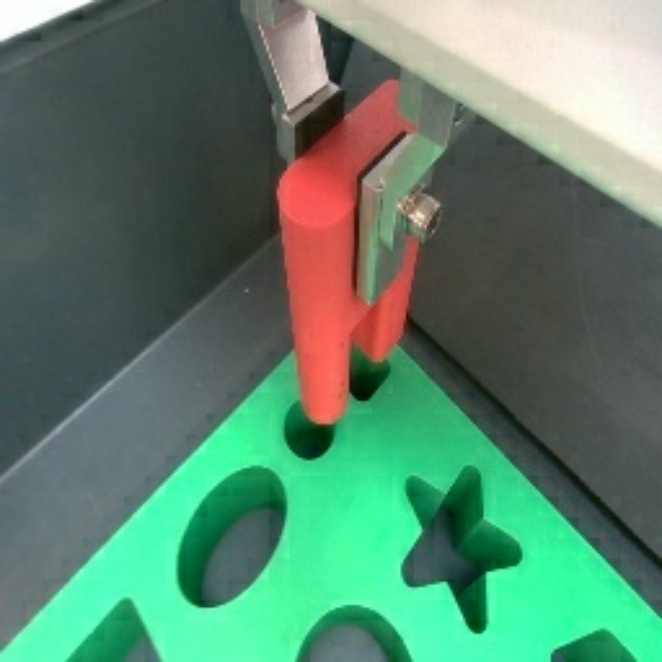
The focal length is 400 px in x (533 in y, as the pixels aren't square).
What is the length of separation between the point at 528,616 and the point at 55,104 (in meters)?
0.29

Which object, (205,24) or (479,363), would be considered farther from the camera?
(479,363)

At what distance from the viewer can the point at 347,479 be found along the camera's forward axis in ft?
0.65

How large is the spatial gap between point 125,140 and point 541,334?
0.26m

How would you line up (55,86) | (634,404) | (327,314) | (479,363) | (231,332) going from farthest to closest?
(231,332) → (479,363) → (634,404) → (55,86) → (327,314)

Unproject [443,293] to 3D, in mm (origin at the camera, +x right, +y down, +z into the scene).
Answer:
(84, -19, 281)

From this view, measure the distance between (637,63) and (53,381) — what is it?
0.29 metres

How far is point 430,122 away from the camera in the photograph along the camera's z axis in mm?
100

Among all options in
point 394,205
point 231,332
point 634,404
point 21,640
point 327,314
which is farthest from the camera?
point 231,332

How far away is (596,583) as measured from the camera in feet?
0.59

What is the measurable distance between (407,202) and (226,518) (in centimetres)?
17.2

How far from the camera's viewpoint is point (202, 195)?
10.89 inches

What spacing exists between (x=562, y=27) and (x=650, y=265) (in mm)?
213

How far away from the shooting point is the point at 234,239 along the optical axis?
308mm

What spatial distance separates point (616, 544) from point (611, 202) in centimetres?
14.8

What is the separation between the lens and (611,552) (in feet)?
0.76

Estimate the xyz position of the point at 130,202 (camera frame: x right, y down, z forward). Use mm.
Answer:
(-118, -58, 244)

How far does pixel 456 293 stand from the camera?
0.28m

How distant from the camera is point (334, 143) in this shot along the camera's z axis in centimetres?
12.5

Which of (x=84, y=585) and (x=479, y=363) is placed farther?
(x=479, y=363)

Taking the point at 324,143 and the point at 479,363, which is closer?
the point at 324,143

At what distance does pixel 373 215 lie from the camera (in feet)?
0.37

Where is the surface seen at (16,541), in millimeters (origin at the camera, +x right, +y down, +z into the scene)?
(-175, 90, 228)
